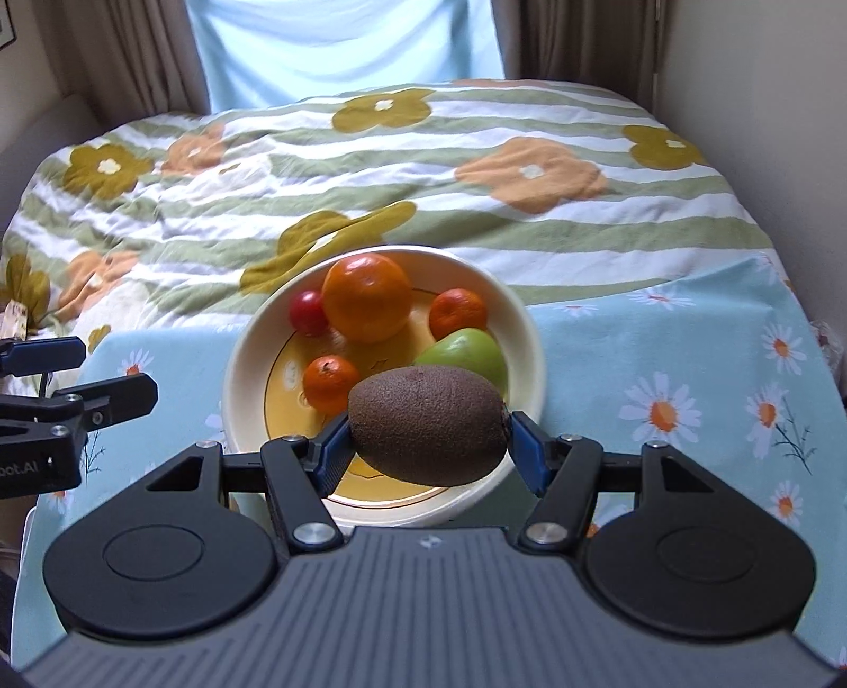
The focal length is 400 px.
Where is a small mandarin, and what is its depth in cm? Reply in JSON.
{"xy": [457, 313], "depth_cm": 24.4}
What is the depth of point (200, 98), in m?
1.17
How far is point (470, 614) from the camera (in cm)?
4.0
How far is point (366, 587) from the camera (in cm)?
4.5
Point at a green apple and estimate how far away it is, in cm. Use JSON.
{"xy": [466, 351], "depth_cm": 20.7}
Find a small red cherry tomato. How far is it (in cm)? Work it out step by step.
Location: (308, 313)
Opposite edges: (300, 292), (313, 336)
Size in the image = √((313 − 300)² + (336 − 292)²) = 46 px
True size ≈ 3.3 cm
Depth = focal length × true size / size in the image = 400 × 3.3 / 46 = 28.7 cm
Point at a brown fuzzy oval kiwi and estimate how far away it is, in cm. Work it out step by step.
Location: (429, 426)
Opposite edges: (349, 426), (505, 426)
Size in the image = 505 − 349 = 156 px
True size ≈ 5.0 cm
Depth = focal length × true size / size in the image = 400 × 5.0 / 156 = 12.8 cm
